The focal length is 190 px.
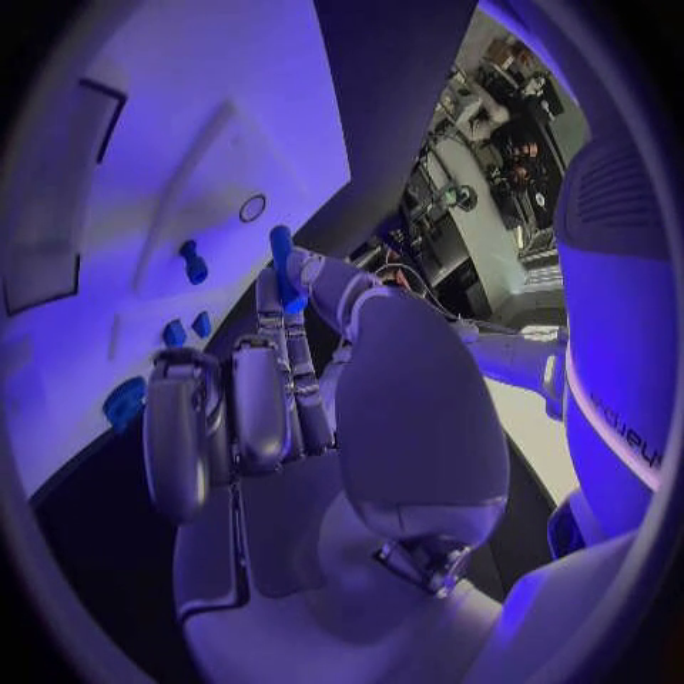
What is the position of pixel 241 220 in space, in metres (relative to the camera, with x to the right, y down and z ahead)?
(-0.072, -0.072, 0.121)

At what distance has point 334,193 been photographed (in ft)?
0.661

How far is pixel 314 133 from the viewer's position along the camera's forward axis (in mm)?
104

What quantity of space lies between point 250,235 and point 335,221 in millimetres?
173

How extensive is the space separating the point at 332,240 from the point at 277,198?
23.0 cm

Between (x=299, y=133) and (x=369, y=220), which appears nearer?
(x=299, y=133)

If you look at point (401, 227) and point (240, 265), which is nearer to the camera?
point (240, 265)

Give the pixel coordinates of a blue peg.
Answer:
(282, 268)

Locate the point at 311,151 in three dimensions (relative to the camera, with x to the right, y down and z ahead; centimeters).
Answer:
(-2.1, -11.5, 11.9)

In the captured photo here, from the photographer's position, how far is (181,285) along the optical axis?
0.384 feet

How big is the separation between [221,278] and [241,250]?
3.2 cm

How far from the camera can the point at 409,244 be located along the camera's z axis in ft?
1.790

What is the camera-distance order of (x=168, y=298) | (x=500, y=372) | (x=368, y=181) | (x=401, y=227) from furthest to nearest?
(x=401, y=227)
(x=500, y=372)
(x=368, y=181)
(x=168, y=298)

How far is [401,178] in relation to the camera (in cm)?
31.2

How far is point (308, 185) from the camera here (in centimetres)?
15.5

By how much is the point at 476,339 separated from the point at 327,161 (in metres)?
0.443

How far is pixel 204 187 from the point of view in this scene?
2.93 inches

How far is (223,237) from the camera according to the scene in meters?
0.119
